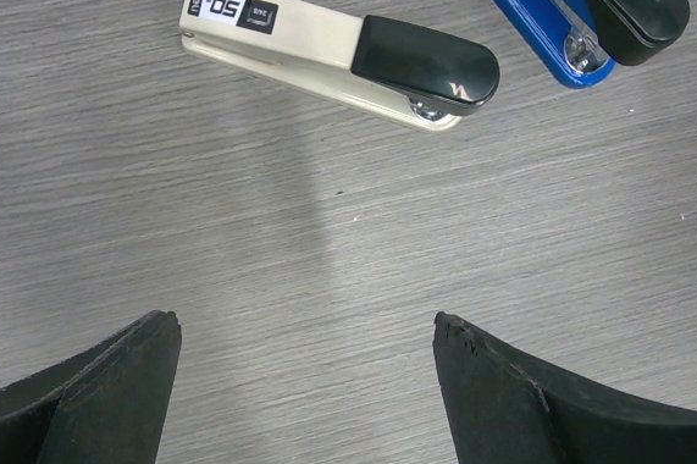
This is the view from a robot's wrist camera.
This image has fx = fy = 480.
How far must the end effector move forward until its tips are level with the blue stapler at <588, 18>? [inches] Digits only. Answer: 5.7
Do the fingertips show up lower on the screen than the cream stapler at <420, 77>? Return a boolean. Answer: True
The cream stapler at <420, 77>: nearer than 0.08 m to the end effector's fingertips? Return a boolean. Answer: False
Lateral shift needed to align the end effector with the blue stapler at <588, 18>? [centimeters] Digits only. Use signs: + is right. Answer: +13.1
